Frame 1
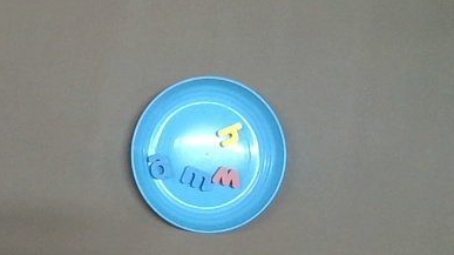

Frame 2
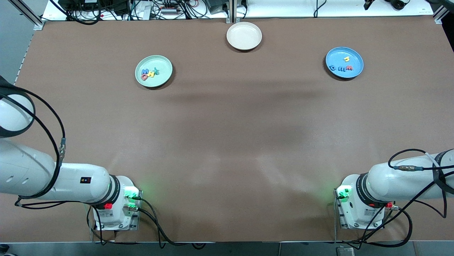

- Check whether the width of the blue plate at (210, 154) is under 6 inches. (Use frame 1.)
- no
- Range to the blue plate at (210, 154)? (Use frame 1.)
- around 23.3 inches
